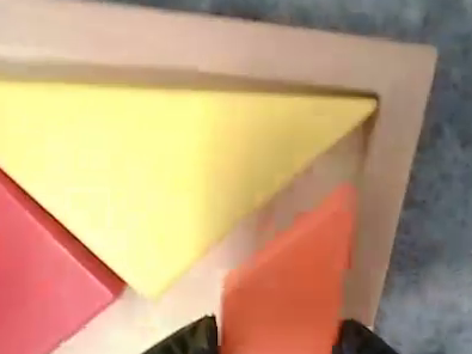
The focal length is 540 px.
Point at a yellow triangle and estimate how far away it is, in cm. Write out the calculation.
Pixel: (138, 156)
Opposite edges: (134, 290), (142, 86)
Apparent size = √((142 - 134)² + (290 - 86)²) = 204 px
Physical size ≈ 4.8 cm
Depth = focal length × physical size / apparent size = 540 × 4.8 / 204 = 12.7 cm
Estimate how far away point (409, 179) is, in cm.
12.7
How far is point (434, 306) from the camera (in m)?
0.140
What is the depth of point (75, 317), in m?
0.135
